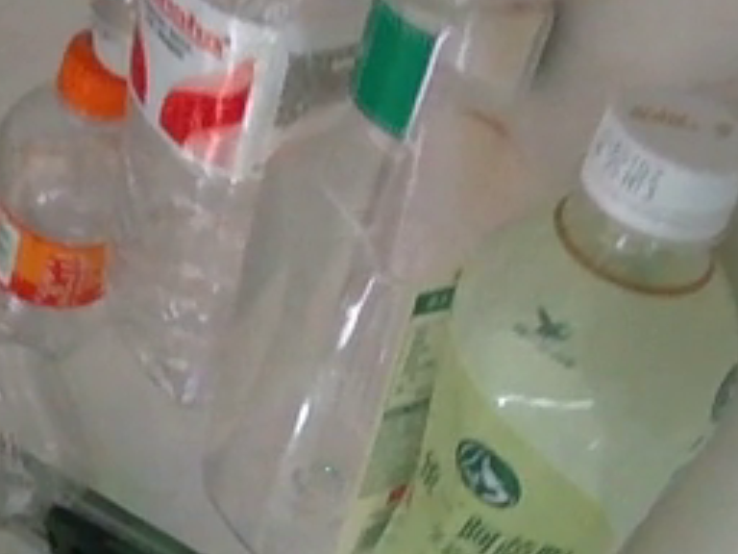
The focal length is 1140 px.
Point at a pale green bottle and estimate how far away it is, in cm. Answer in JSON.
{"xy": [589, 362], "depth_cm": 22.0}
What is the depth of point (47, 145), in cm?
41.2
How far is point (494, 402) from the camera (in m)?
0.233
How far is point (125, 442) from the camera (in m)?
0.551
